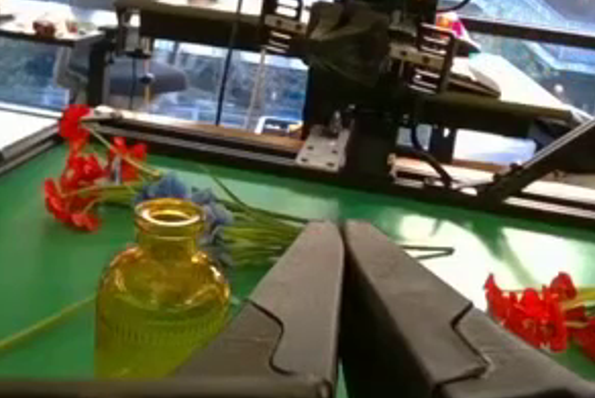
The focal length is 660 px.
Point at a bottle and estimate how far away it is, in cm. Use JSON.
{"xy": [161, 290], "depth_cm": 31.1}
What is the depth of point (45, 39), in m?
2.10
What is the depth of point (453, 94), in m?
1.14
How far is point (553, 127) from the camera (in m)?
1.10
